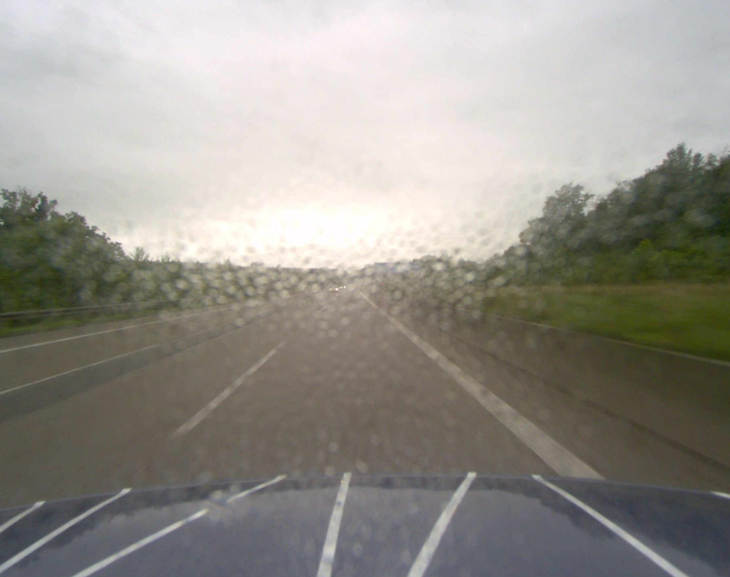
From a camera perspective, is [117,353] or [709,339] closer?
[709,339]

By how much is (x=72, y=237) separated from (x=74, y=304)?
12.9 ft

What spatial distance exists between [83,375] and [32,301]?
15649 mm

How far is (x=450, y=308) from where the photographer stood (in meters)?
11.9

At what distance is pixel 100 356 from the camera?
29.8 ft

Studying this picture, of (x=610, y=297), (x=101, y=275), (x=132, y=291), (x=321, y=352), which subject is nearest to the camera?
(x=321, y=352)

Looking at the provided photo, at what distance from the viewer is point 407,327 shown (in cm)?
1375

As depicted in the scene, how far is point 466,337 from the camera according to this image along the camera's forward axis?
9496mm

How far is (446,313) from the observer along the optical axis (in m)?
11.9

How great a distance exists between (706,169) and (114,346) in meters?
59.8

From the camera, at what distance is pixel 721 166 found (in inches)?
1890

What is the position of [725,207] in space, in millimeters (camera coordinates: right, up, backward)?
(39801, 9014, -42951)

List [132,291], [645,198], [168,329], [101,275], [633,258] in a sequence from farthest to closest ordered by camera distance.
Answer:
[645,198]
[633,258]
[132,291]
[101,275]
[168,329]

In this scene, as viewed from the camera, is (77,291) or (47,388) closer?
(47,388)

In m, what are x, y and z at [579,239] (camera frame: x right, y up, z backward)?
(36.90, 8.53, -65.92)

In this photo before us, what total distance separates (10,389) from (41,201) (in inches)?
3237

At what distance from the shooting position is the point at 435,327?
12617 mm

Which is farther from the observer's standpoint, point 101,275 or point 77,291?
point 101,275

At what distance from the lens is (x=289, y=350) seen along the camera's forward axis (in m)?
9.58

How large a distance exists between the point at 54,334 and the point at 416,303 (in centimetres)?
1501

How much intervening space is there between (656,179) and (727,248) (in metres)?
22.6

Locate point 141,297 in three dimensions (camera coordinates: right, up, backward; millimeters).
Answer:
(-17042, -639, -27057)

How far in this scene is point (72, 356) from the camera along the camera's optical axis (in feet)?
30.1
